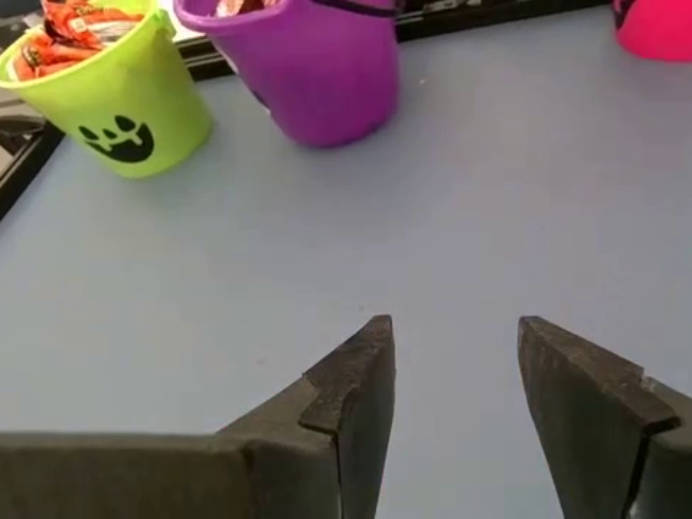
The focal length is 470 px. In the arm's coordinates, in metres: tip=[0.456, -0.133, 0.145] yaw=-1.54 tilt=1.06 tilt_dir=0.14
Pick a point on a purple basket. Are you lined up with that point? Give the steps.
Purple basket: at (316, 65)
Going straight down, the gripper lands at: (497, 501)
Error right in the picture: about -0.090 m
Error up in the picture: about 0.261 m
Picture right, in the arm's axes = (cos(yaw), sin(yaw)) = (cos(-1.54), sin(-1.54)) = (0.031, -1.000)
Picture up, in the arm's axes = (-sin(yaw), cos(yaw)) = (1.000, 0.031)
Move = error right * picture right + error up * picture up = -0.090 * (0.031, -1.000) + 0.261 * (1.000, 0.031) = (0.258, 0.098) m
Goal = tip + move = (0.456, -0.133) + (0.258, 0.098) = (0.714, -0.035) m
Distance to move = sqrt(0.258^2 + 0.098^2) = 0.276 m
Lined up (within 0.02 m)? 0.276 >= 0.02, so no
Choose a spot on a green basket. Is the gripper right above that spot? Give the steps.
Green basket: at (105, 88)
Going straight down, the gripper lands at: (497, 501)
Error right in the picture: about -0.270 m
Error up in the picture: about 0.288 m
Picture right, in the arm's axes = (cos(yaw), sin(yaw)) = (cos(-1.54), sin(-1.54)) = (0.031, -1.000)
Picture up, in the arm's axes = (-sin(yaw), cos(yaw)) = (1.000, 0.031)
Move = error right * picture right + error up * picture up = -0.270 * (0.031, -1.000) + 0.288 * (1.000, 0.031) = (0.280, 0.279) m
Goal = tip + move = (0.456, -0.133) + (0.280, 0.279) = (0.736, 0.146) m
Distance to move = sqrt(0.280^2 + 0.279^2) = 0.395 m
Lined up (within 0.02 m)? 0.395 >= 0.02, so no
